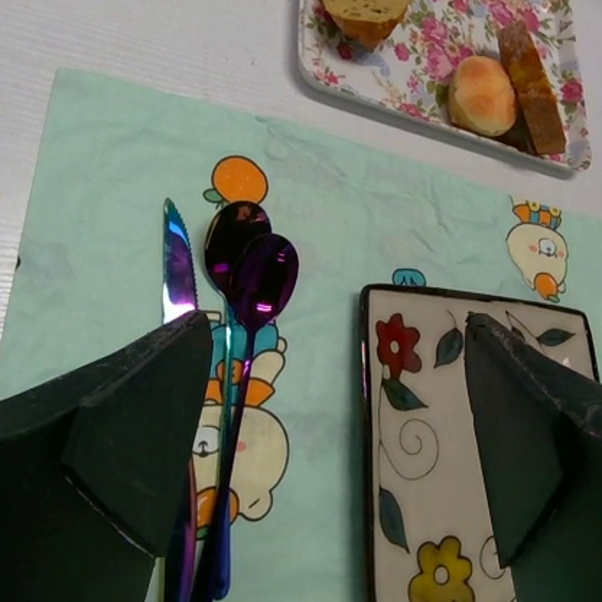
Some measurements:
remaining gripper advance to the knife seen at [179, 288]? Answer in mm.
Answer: 105
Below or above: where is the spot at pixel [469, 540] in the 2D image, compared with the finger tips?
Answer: Below.
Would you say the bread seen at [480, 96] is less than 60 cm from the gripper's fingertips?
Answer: Yes.
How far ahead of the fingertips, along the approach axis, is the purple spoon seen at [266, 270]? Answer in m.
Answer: 0.116
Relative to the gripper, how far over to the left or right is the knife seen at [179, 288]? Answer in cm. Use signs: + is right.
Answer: -9.3
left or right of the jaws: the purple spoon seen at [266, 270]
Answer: left
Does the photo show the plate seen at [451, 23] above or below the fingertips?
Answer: Above.
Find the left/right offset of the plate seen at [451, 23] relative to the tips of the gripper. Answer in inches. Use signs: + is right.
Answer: 3.4
